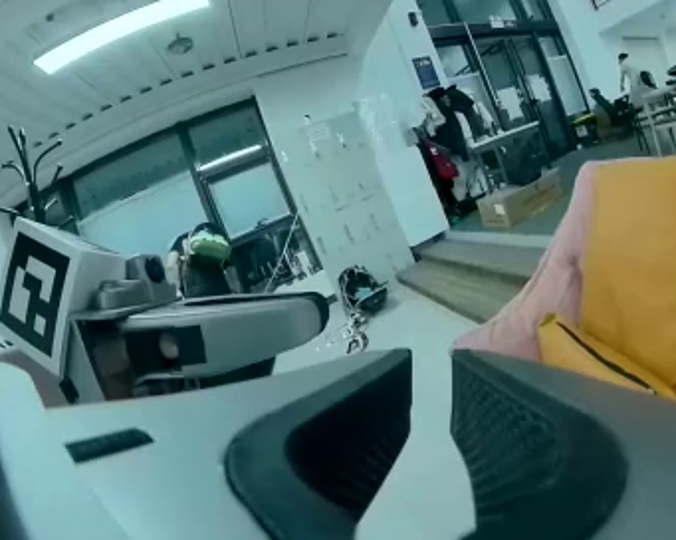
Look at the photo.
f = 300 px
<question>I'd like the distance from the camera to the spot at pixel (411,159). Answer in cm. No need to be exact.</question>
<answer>Maybe 299 centimeters.</answer>
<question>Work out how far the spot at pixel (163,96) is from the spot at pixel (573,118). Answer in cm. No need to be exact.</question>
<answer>I get 636 centimeters.</answer>
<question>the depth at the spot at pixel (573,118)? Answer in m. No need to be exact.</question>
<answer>3.84 meters, roughly.</answer>
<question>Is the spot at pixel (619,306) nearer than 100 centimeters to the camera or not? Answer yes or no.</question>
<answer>Yes.</answer>
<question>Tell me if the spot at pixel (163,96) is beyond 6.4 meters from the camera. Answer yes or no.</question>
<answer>No.</answer>
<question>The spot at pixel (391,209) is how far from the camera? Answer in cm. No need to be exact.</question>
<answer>I'd estimate 303 centimeters.</answer>
